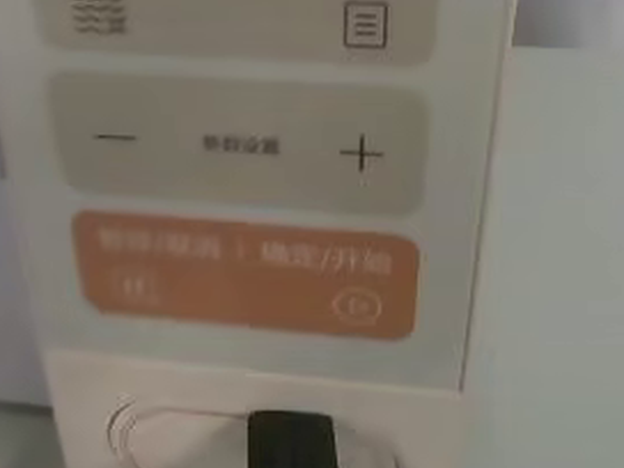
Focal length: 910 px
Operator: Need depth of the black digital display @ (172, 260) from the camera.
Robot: no black digital display in this image
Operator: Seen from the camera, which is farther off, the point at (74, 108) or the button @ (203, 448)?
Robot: the button @ (203, 448)
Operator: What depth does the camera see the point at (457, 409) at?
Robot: approx. 169 millimetres
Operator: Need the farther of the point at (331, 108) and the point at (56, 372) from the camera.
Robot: the point at (56, 372)
